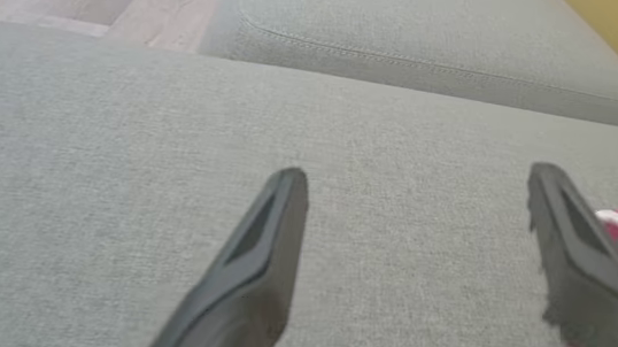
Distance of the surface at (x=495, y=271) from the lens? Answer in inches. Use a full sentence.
Relative to the camera, the surface at (x=495, y=271) sits at a depth of 10.8 in.
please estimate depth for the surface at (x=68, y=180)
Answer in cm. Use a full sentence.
In this image, the depth of the surface at (x=68, y=180) is roughly 29.3 cm.
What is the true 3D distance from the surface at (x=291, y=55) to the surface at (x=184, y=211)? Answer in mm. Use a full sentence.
The vector from the surface at (x=291, y=55) to the surface at (x=184, y=211) has a length of 342 mm.
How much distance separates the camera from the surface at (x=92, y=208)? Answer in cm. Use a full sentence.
Seen from the camera, the surface at (x=92, y=208) lies at a depth of 28.0 cm.
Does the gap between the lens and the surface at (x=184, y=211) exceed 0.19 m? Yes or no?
yes
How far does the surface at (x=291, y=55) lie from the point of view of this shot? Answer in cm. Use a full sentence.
From the viewpoint of this photo, the surface at (x=291, y=55) is 59.2 cm away.
